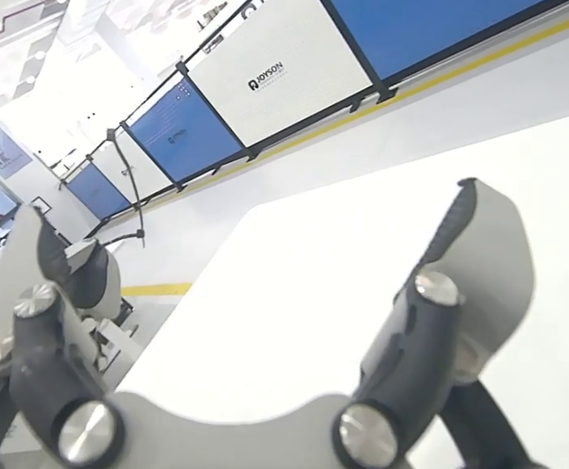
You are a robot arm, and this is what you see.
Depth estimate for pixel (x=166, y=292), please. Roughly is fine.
2.34m
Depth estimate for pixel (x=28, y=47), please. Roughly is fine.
4.95m
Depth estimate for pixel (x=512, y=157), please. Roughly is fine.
0.42m
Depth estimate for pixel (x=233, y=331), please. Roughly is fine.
0.50m
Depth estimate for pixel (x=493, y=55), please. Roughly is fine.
1.95m
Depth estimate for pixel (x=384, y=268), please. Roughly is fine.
0.42m
